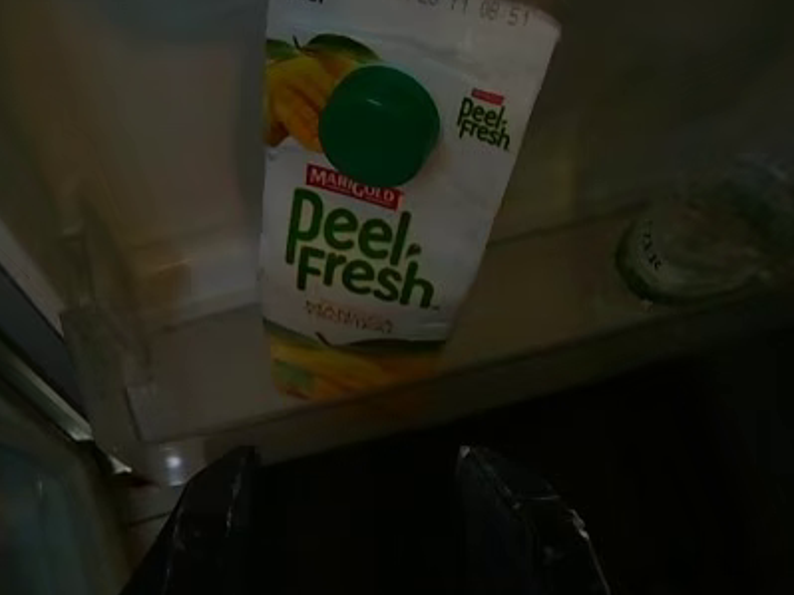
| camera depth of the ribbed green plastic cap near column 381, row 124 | 18.1cm |
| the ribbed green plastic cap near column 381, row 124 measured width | 2.5cm |
